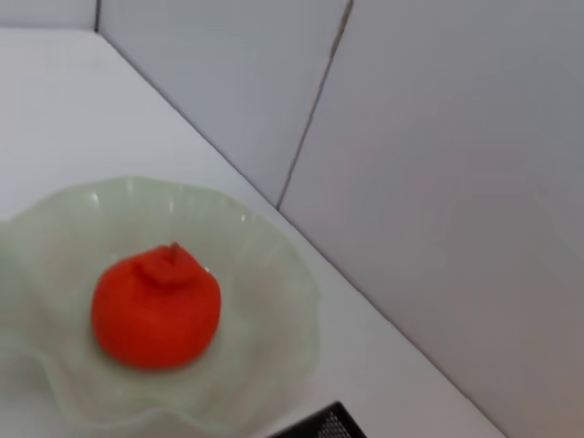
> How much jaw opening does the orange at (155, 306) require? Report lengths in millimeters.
Approx. 83 millimeters.
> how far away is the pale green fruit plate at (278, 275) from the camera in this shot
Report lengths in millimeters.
Approx. 424 millimeters.
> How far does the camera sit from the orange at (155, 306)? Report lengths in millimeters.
Approx. 352 millimeters.
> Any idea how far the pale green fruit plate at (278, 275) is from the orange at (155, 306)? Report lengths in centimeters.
Approx. 10.5 centimeters.
